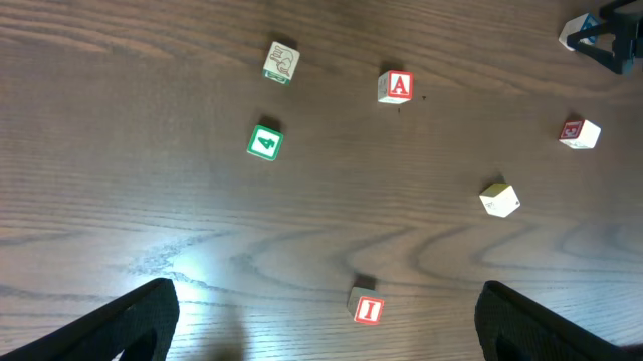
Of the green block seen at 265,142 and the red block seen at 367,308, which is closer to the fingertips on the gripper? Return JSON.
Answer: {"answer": "green block"}
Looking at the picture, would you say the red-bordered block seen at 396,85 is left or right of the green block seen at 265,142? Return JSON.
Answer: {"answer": "right"}
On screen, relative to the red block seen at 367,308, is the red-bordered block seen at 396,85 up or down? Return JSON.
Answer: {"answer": "up"}
